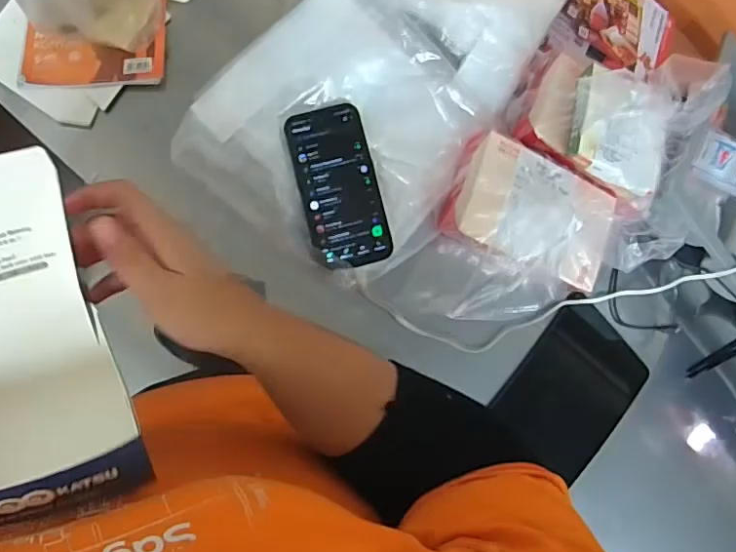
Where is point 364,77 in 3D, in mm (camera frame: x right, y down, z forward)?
(1, -210, 617)

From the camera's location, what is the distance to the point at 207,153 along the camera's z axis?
1.949 feet

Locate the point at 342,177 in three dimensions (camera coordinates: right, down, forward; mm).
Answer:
(-25, -101, 613)

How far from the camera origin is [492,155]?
593 mm

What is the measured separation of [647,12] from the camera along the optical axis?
2.427ft

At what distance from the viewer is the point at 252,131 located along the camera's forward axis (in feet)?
1.963

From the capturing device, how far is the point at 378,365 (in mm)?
405

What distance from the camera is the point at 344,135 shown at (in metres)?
0.612

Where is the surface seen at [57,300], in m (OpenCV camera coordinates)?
(-0.199, 0.020, 0.351)

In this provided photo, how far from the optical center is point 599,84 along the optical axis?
527 mm

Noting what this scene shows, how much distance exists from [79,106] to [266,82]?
0.662 feet

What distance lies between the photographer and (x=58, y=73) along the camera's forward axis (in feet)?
1.777

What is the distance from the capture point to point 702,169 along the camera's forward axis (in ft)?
2.257
